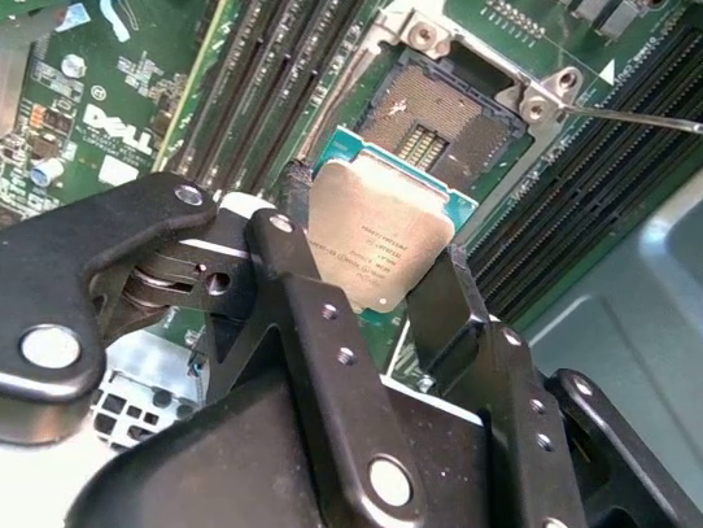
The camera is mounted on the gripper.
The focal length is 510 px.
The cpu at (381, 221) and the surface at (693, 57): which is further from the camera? The surface at (693, 57)
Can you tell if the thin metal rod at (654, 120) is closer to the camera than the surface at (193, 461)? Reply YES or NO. NO
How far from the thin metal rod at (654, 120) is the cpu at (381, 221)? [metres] Approximately 0.077 m
